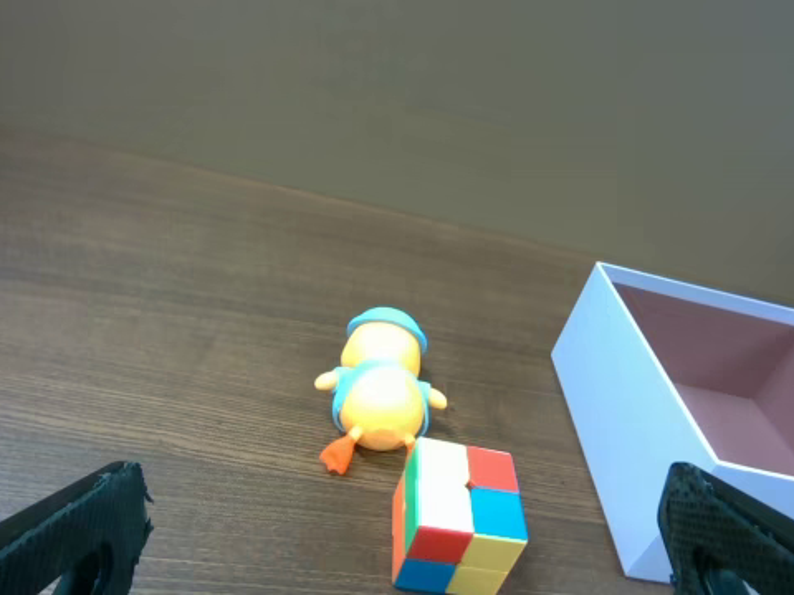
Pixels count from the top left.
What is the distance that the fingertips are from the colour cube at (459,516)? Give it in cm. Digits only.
15.0
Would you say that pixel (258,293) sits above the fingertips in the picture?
yes
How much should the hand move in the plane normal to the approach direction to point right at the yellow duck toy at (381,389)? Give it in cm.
left by 1.4 / down by 10.3
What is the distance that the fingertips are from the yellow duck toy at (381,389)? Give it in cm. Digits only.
20.3
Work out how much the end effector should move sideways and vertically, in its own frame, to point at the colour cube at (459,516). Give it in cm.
right by 2.3 / down by 11.3
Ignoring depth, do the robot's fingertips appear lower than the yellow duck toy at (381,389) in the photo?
yes
